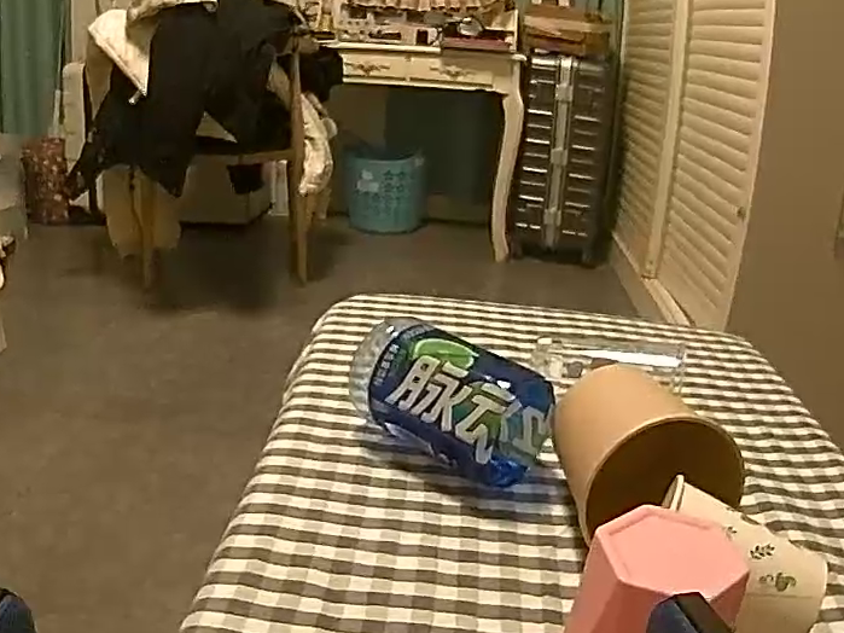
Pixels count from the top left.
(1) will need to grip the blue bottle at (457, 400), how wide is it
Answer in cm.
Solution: 6.4
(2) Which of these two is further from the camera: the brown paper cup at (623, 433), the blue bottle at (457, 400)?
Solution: blue bottle
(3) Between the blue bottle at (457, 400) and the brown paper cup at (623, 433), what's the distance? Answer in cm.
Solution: 10.0
